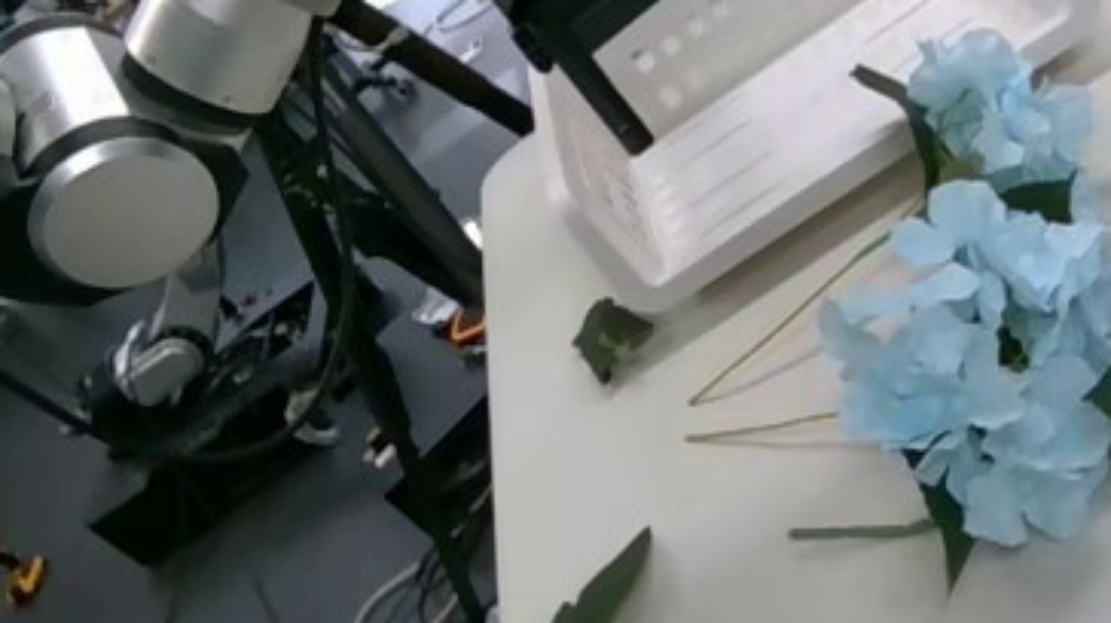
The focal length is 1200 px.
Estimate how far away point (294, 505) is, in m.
2.540
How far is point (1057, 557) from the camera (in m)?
0.532
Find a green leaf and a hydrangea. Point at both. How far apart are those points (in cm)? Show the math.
Green leaf: at (596, 609), depth ≈ 67.0 cm
Hydrangea: at (978, 99), depth ≈ 66.3 cm
Gap in the image plane ≈ 35.4 cm
Depth gap = 67.0 − 66.3 = 0.7 cm
Total distance = √(gap in the image plane² + depth gap²) = √(35.4² + 0.7²) = 35.4 cm
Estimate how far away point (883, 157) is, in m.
0.775
